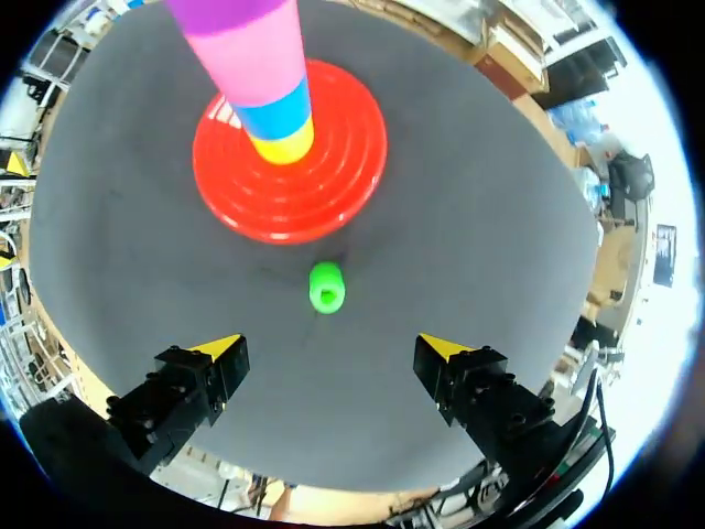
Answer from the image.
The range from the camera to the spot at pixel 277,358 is 0.22 meters.
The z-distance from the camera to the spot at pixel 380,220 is 0.20 meters.
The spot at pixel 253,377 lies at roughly 0.22 meters from the camera.
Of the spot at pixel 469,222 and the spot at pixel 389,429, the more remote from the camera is the spot at pixel 389,429.
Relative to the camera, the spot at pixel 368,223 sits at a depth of 0.20 meters.
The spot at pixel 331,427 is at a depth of 0.24 meters.
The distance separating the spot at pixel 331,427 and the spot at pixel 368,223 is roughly 0.25 meters.
